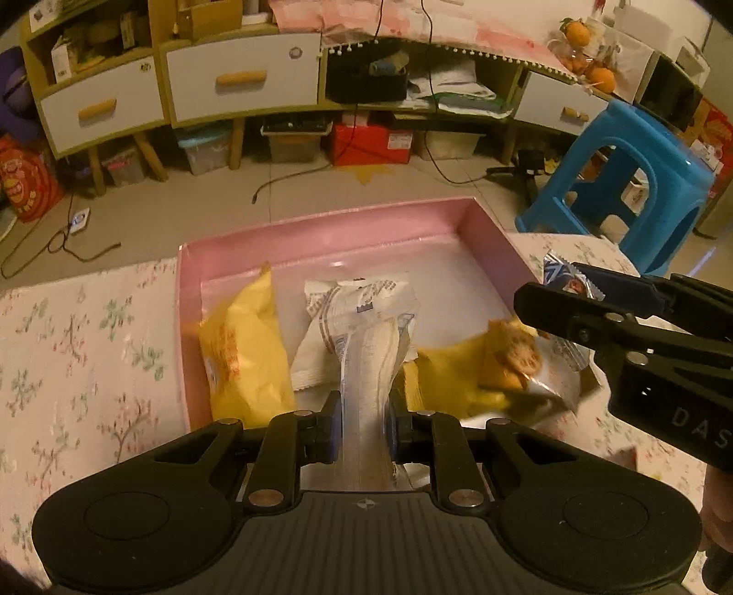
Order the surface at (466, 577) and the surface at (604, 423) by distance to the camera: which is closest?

surface at (466, 577)

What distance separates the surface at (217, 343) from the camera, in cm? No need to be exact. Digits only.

18

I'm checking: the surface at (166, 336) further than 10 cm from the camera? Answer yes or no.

yes

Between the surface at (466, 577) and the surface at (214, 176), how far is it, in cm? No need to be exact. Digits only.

102

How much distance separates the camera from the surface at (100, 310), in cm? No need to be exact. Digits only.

23

